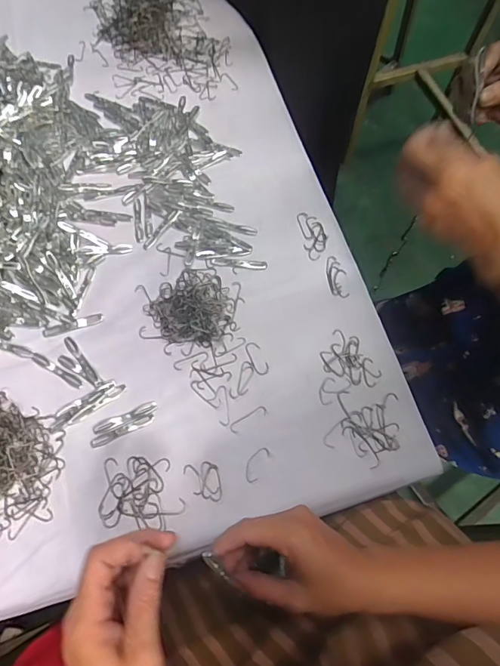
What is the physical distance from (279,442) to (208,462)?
7.8 cm

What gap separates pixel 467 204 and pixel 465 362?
1.004 feet

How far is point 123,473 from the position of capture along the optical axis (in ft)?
1.427

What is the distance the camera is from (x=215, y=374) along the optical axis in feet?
1.569

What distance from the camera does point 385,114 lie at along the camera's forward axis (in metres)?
1.613

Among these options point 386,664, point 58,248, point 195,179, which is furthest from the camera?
point 195,179

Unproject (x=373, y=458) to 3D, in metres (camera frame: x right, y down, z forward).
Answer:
(0.130, 0.132, 0.442)

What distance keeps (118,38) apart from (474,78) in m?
0.579

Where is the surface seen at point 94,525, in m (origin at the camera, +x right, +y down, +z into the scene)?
(-0.153, 0.191, 0.415)

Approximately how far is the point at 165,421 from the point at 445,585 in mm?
296

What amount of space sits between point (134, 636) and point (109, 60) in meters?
0.765

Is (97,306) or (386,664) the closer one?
(386,664)

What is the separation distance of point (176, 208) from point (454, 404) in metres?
0.453

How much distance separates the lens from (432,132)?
1.148 ft

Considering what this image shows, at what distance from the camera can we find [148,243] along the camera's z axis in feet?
1.783

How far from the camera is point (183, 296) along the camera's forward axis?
19.68 inches

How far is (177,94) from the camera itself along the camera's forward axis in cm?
64.6

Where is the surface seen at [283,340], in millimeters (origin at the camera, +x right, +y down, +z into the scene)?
(40, 8, 497)

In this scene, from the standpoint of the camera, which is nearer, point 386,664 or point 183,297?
point 386,664

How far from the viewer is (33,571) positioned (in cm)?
40.1

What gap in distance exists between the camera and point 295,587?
0.313 m

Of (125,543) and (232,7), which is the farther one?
(232,7)

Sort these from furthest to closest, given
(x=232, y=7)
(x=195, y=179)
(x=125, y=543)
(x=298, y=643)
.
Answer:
(x=232, y=7) > (x=195, y=179) > (x=298, y=643) > (x=125, y=543)
